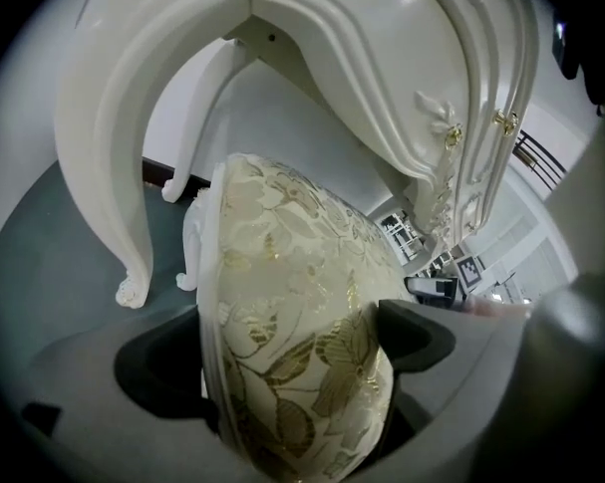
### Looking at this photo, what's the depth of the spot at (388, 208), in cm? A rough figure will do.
~77 centimeters

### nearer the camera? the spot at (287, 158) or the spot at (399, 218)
the spot at (287, 158)

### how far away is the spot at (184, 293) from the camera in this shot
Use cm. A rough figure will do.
~35 centimeters

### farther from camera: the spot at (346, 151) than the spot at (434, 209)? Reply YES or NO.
YES

